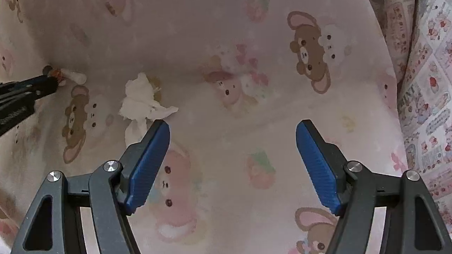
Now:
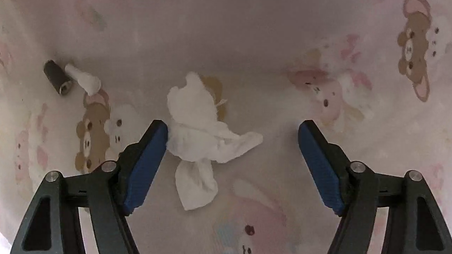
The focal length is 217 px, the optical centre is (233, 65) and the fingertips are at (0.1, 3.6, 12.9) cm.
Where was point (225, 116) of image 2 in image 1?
[159, 99]
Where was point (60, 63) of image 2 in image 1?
[55, 68]
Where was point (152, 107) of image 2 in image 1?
[115, 95]
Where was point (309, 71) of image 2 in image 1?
[218, 72]
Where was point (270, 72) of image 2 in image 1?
[190, 72]
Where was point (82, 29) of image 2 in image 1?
[74, 44]
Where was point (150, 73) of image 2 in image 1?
[116, 73]
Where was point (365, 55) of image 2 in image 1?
[259, 59]
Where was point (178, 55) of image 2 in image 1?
[133, 61]
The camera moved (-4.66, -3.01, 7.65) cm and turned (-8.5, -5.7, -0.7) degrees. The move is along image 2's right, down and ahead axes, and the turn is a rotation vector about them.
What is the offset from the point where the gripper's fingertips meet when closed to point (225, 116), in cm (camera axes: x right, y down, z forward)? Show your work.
In image 1: (159, 99)
Lens distortion: small
With the camera's turn undone = (159, 99) rotated by (8.5, 5.7, 0.7) degrees = (183, 65)
Shift in y = 65 − 116 = -51 px
Pixels from centre = 65 − 65 = 0 px
Depth = (focal length × move down − pixels from centre × move ahead) ÷ shift = (217 × (-3.01) − 0 × 7.65) ÷ (-51) = (-653.17 − 0) ÷ (-51) = -653.17 ÷ (-51) = 12.8 cm
Right of the camera = (x − centre x) × depth ÷ focal length = (225 − 233) × 12.8 ÷ 217 = -0.5 cm
Down from the camera = (y − centre y) × depth ÷ focal length = (116 − 65) × 12.8 ÷ 217 = 3.0 cm
From the fingertips = (right, down, depth) − fingertips = (-0.5, 3.0, 12.8) − (0.1, 3.6, 12.9) = (-0.6, -0.6, -0.1) cm
If I closed now, would that point be between the fingertips? yes
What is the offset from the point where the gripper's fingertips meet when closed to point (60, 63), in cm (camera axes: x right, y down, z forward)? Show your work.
In image 1: (55, 68)
Lens distortion: too large to triangulate
Depth by eye ≈ 16.4 cm
Right of the camera ≈ -17.0 cm
Down from the camera ≈ -0.2 cm
From the fingertips = (right, down, depth) − fingertips = (-17.0, -0.2, 16.4) − (0.1, 3.6, 12.9) = (-17.1, -3.8, 3.5) cm
If I closed now, would that point be between the fingertips? no
